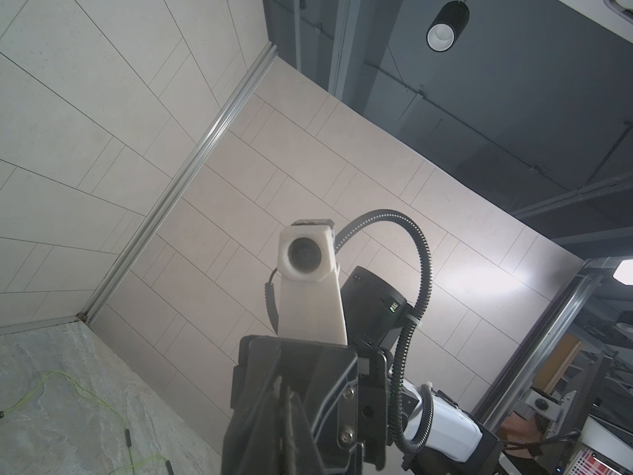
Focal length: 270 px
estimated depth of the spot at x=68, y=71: 371 mm
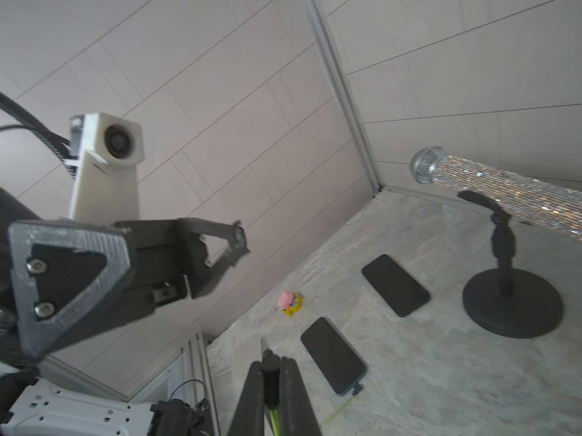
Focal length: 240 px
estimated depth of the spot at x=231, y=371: 580 mm
